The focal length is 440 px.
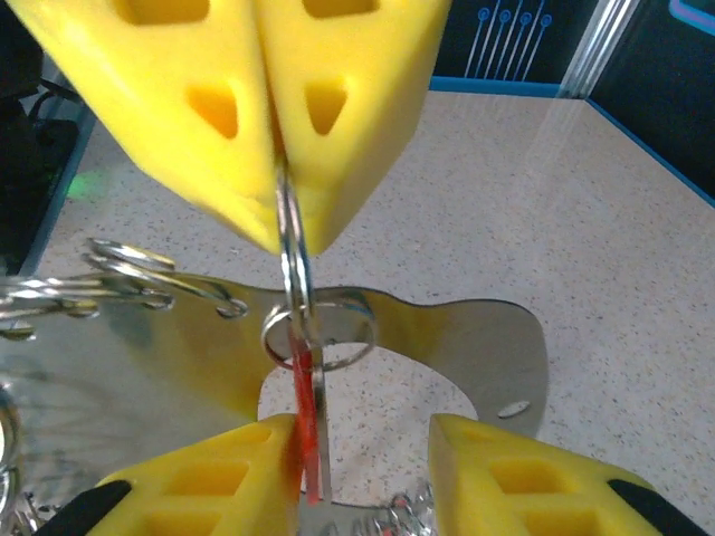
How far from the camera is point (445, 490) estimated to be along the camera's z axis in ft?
0.260

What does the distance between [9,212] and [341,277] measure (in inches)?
10.47

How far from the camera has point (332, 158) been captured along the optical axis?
5.0 centimetres

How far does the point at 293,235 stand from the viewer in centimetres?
5.1

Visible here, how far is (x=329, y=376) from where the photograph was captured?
28.9 centimetres

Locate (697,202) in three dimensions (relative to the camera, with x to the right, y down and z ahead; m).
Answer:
(0.416, -0.086, 0.532)

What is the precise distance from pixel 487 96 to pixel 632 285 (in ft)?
1.287

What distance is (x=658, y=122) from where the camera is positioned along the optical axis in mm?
642

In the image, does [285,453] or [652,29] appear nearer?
[285,453]

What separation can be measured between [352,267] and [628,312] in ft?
0.794

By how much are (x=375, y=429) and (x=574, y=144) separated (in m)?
0.512

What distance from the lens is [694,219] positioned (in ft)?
1.647

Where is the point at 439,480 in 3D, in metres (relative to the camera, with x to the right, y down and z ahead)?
(0.015, 0.040, 0.084)

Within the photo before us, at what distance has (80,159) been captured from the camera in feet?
1.356

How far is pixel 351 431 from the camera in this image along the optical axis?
265 millimetres

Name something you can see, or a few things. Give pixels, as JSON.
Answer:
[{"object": "red-tagged keys", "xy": [304, 413]}, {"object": "thin steel keyring", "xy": [292, 240]}]

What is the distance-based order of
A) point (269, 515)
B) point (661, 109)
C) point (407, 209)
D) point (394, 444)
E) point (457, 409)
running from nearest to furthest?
point (269, 515)
point (394, 444)
point (457, 409)
point (407, 209)
point (661, 109)

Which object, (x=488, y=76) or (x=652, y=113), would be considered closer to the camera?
(x=652, y=113)
